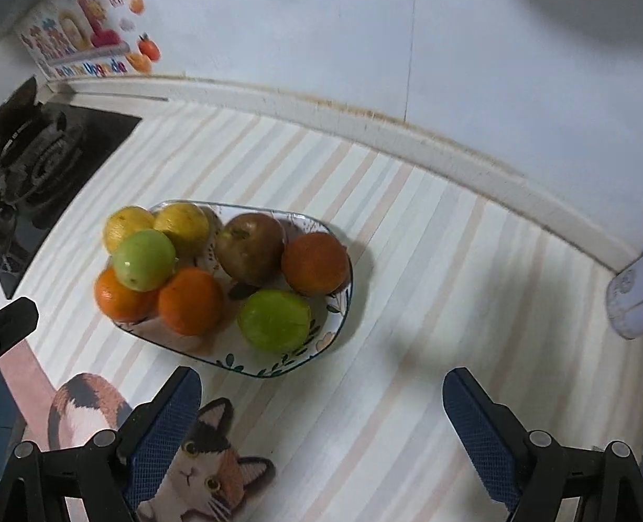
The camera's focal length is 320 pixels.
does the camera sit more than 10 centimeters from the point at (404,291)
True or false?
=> true
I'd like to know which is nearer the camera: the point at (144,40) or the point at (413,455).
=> the point at (413,455)
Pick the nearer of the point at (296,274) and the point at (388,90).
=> the point at (296,274)
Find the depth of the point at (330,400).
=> roughly 25.8 centimeters
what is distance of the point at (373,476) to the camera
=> roughly 22.4 centimeters
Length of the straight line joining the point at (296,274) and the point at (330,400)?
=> roughly 11.1 centimeters
